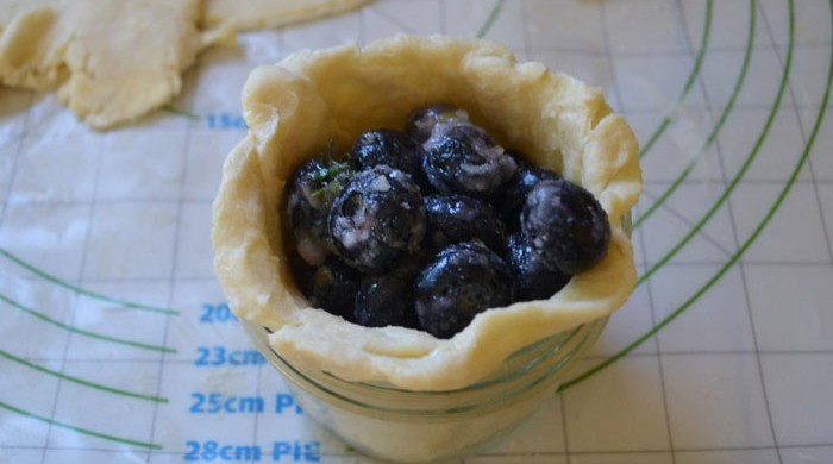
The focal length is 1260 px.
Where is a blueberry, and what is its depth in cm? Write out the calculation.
Pixel: (313, 205)
Opposite edges: (305, 261), (323, 156)
Span in the image = √((323 - 305)² + (261 - 156)²) = 107 px
Real span ≈ 2.0 cm
Depth = focal length · real span / span in the image = 1260 · 2.0 / 107 = 23.6 cm
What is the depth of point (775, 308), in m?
0.281
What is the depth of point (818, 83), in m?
0.315
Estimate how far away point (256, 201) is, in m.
0.237
